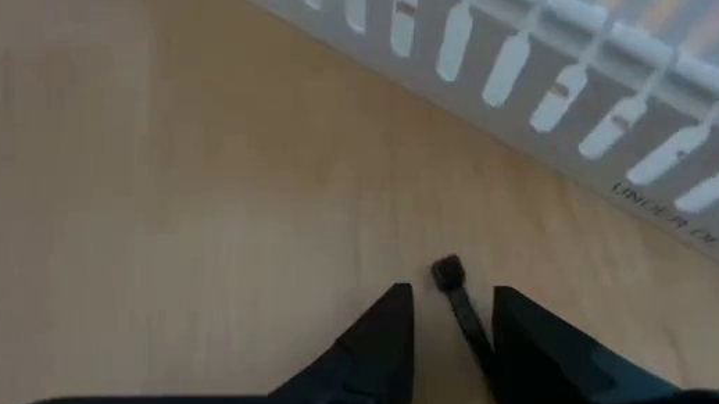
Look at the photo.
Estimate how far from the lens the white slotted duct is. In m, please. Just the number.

0.089

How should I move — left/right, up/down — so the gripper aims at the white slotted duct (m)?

right 0.040, up 0.052

